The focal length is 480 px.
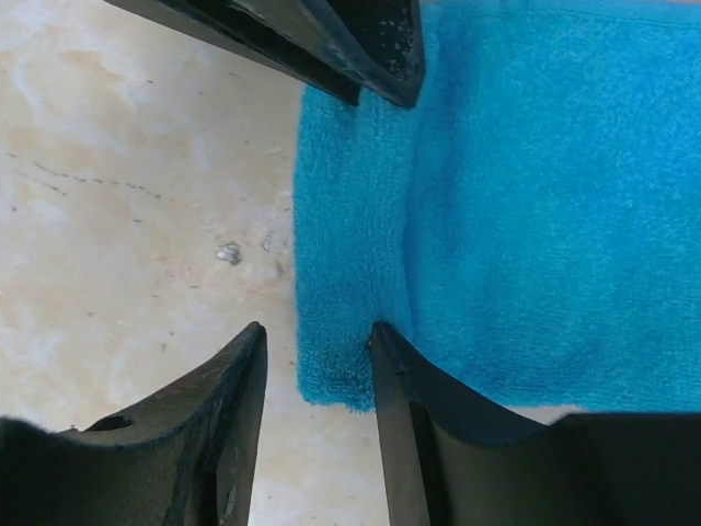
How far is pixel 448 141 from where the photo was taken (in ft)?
0.497

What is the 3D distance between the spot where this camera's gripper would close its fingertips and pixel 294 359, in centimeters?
3.7

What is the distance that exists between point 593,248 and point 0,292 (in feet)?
0.711

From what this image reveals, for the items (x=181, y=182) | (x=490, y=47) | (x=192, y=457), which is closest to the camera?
(x=192, y=457)

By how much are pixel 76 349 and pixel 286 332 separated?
8.5 cm

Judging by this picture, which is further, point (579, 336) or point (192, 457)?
point (579, 336)

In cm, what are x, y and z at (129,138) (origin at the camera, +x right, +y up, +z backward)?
(-7.9, 4.4, -16.6)

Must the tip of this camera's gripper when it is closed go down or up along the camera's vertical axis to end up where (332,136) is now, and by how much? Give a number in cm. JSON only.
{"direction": "up", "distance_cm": 6.2}

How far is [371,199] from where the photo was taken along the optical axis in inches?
5.93

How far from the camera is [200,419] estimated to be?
0.074 meters

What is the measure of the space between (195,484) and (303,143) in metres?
0.114

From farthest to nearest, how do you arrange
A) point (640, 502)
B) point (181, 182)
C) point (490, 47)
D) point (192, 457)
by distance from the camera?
point (181, 182)
point (490, 47)
point (192, 457)
point (640, 502)

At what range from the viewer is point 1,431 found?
3.2 centimetres

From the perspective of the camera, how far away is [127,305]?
17.8 cm

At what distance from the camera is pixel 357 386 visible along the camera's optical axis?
0.537 feet

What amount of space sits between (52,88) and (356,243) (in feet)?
0.399

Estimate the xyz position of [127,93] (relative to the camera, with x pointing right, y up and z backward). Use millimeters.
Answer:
(-78, 59, -163)

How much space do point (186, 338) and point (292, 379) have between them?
44mm

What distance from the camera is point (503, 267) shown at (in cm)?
15.5

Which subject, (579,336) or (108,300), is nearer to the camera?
(579,336)

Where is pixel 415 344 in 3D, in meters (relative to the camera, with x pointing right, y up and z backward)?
(0.022, -0.027, -0.159)

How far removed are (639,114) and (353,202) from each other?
0.091 meters

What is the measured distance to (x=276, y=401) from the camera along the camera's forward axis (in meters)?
0.183

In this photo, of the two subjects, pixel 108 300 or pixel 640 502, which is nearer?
pixel 640 502

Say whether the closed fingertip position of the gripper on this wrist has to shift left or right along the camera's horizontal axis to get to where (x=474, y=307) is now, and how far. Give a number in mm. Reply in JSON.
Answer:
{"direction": "right", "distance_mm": 50}

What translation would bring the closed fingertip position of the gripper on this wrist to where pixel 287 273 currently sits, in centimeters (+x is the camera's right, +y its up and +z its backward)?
(-1.4, 1.8, -2.4)

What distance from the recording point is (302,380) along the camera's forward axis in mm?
169
